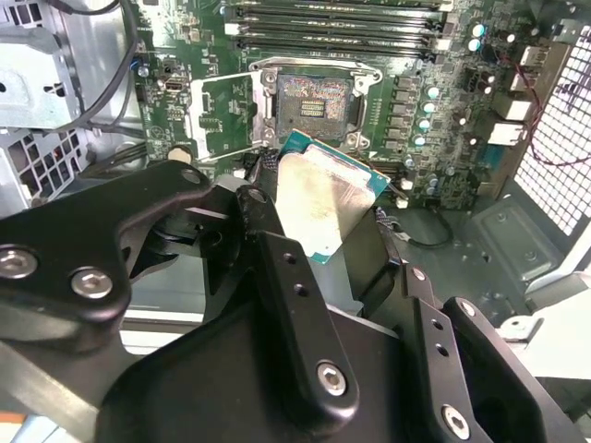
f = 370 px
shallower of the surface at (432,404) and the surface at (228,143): the surface at (432,404)
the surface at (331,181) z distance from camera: 14.0 cm
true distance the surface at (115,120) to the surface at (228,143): 10.3 cm
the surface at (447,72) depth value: 27.9 cm
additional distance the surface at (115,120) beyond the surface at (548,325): 9.6 cm
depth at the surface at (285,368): 6.3 cm
